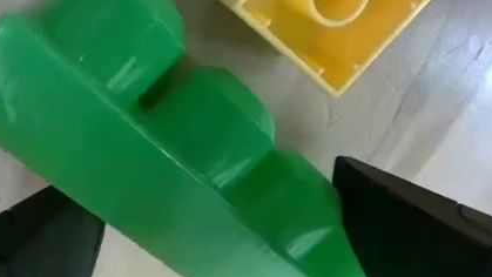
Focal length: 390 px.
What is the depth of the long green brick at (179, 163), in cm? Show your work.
True size ≈ 3.7 cm
Opposite edges: (127, 235), (240, 82)
Apparent size = √((240 - 127)² + (235 - 82)²) = 190 px
Depth = focal length × true size / apparent size = 390 × 3.7 / 190 = 7.6 cm
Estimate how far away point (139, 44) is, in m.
0.064
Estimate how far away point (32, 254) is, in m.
0.064
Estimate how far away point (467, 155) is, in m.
0.123
